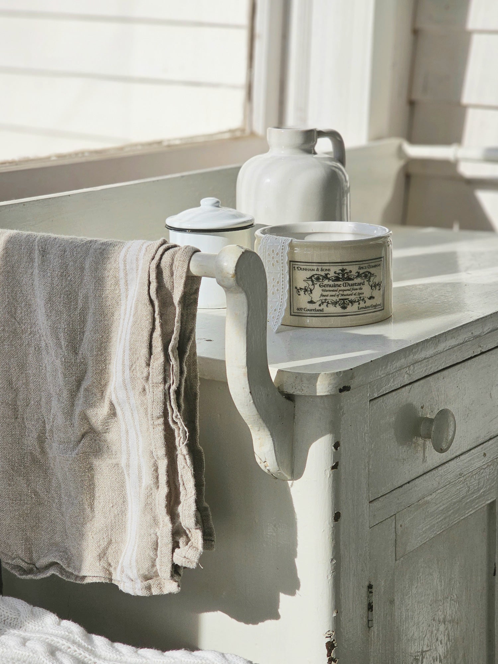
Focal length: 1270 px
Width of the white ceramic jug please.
The real-world width of the white ceramic jug is close to 0.4 feet.
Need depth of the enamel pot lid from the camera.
The estimated depth of the enamel pot lid from the camera is 4.4 feet.
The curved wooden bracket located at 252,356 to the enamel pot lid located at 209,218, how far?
The enamel pot lid located at 209,218 lies at a distance from the curved wooden bracket located at 252,356 of about 0.9 feet.
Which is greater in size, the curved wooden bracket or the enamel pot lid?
When the curved wooden bracket is compared to the enamel pot lid, the one with the greater longest dimension is the curved wooden bracket.
